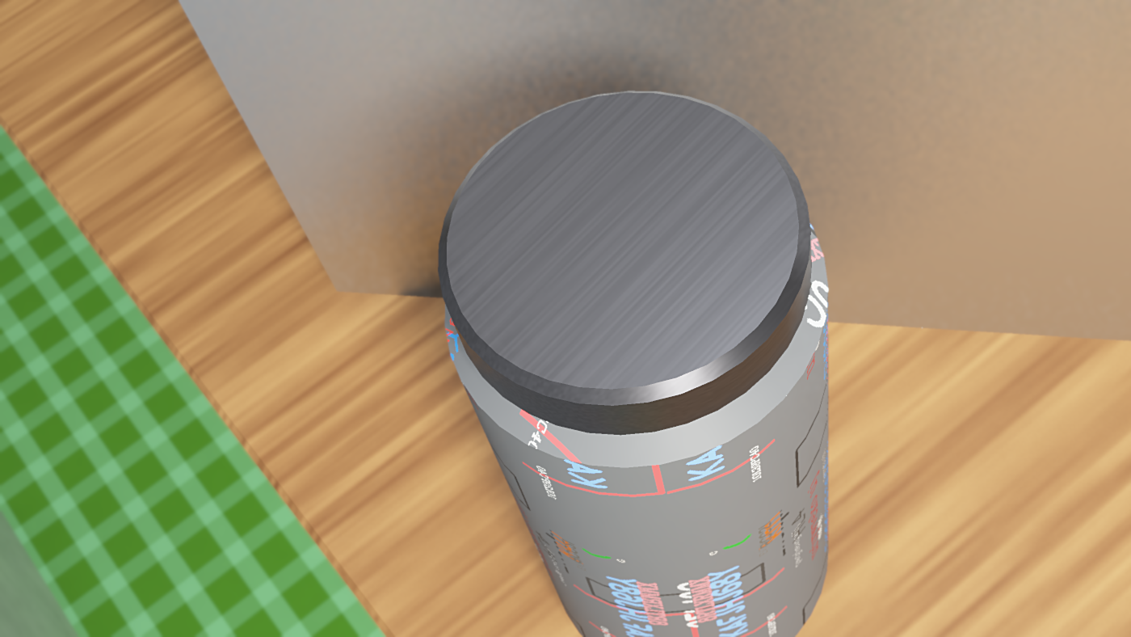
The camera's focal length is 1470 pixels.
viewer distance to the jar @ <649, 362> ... 242 millimeters.
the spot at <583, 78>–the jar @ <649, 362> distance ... 115 millimeters.
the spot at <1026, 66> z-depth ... 311 millimeters.
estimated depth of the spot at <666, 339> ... 244 millimeters.
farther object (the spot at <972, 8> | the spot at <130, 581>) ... The spot at <130, 581>.
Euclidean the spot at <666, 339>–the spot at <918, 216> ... 142 millimeters.
